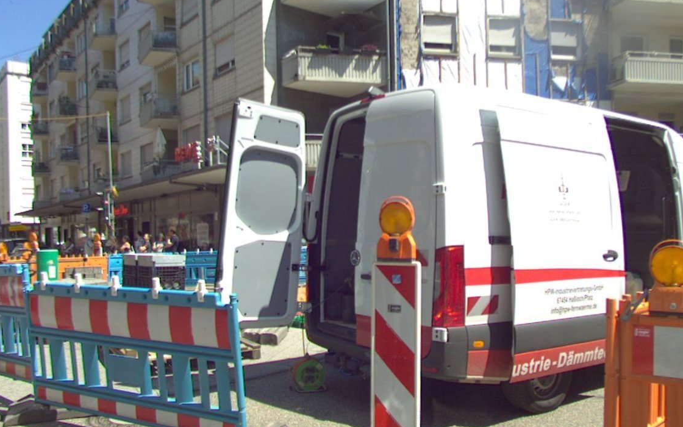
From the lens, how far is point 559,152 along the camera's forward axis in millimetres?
4339

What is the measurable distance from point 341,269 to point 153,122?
22.8 metres

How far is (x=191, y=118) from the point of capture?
2482cm

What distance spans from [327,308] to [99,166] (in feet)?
109

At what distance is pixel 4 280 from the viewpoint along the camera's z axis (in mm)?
4868

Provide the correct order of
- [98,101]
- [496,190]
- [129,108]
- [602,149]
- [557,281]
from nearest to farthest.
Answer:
[496,190], [557,281], [602,149], [129,108], [98,101]

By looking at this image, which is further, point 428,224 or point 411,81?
point 411,81

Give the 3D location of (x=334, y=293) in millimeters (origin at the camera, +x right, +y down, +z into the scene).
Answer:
(-67, 694, 5380)

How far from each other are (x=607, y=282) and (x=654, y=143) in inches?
58.3

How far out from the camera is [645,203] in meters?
4.96

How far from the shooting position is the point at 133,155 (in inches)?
1209

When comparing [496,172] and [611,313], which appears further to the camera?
[611,313]

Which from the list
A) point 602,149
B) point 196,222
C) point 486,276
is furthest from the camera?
point 196,222

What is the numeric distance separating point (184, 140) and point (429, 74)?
22.0 meters

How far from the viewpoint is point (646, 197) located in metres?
4.99

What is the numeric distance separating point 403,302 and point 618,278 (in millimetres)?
1624

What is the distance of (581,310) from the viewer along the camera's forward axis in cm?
433

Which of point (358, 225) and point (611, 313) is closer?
point (611, 313)

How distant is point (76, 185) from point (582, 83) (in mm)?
40070

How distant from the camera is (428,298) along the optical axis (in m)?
4.37

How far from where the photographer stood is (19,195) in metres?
59.5

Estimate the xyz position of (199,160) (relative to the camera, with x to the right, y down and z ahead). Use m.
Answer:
(-5.01, -1.81, 21.19)

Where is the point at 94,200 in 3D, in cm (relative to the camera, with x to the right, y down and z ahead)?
(-1344, -69, 3265)
